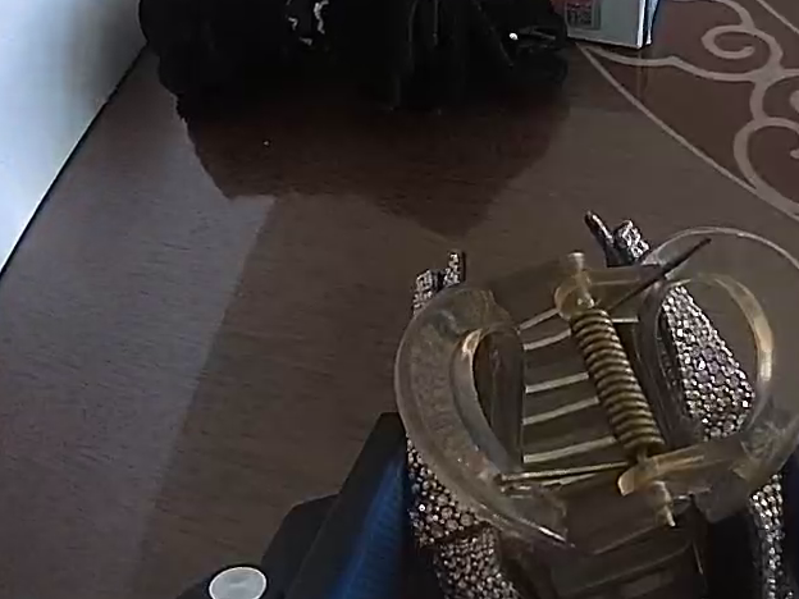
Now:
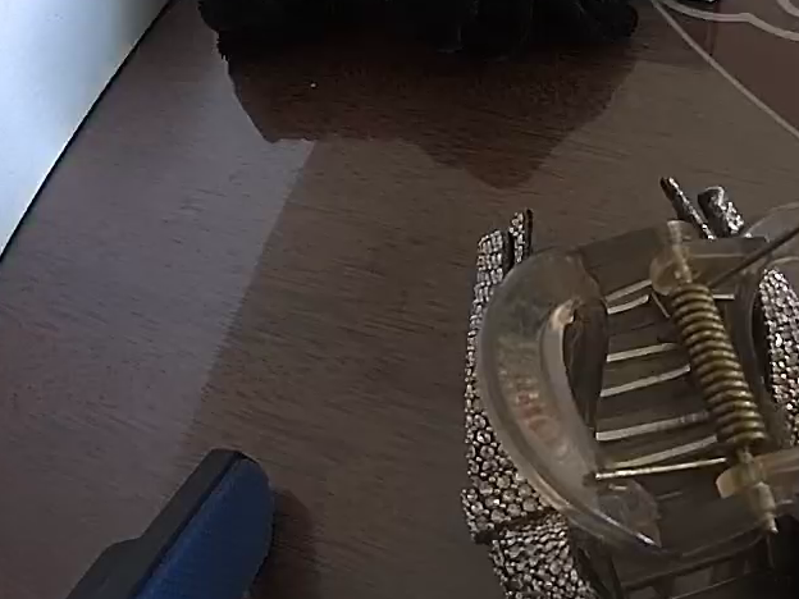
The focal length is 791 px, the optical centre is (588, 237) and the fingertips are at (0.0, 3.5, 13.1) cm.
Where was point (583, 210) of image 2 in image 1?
[518, 251]
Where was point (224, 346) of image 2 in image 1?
[190, 388]
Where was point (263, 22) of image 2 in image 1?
[218, 84]
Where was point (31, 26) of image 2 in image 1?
[3, 91]
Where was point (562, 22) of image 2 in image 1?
[494, 75]
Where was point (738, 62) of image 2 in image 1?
[664, 103]
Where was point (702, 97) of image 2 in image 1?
[631, 139]
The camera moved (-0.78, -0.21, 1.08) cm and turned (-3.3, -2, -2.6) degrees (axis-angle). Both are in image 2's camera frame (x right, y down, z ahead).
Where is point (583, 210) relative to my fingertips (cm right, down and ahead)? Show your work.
In image 1: (518, 251)
Lens distortion: small
Corrected for the turn = (518, 251) rotated by (3.3, 2, 2.6) degrees = (546, 203)
Disparity in x = 546 − 583 = -37 px
Pixels from centre = 546 − 588 = -42 px
Depth = (focal length × move right − pixels from centre × move ahead) ÷ disparity = (791 × (-0.78) − (-42) × 1.08) ÷ (-37) = (-616.98 − (-45.36)) ÷ (-37) = -571.62 ÷ (-37) = 15.4 cm
Right of the camera = (x − centre x) × depth ÷ focal length = (583 − 588) × 15.4 ÷ 791 = -0.1 cm
Down from the camera = (y − centre y) × depth ÷ focal length = (210 − 237) × 15.4 ÷ 791 = -0.5 cm
Offset = (right, down, depth) − fingertips = (-0.1, -0.5, 15.4) − (0.0, 3.5, 13.1) = (-0.1, -4.0, 2.3) cm
Between the fingers? no
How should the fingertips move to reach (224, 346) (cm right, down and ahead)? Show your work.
In image 1: (190, 388)
Lens distortion: too large to triangulate
Depth ≈ 14.0 cm
Right of the camera ≈ -7.0 cm
Down from the camera ≈ 2.1 cm
Offset = (right, down, depth) − fingertips = (-7.0, 2.1, 14.0) − (0.0, 3.5, 13.1) = (-7.0, -1.4, 0.9) cm
Between the fingers? no
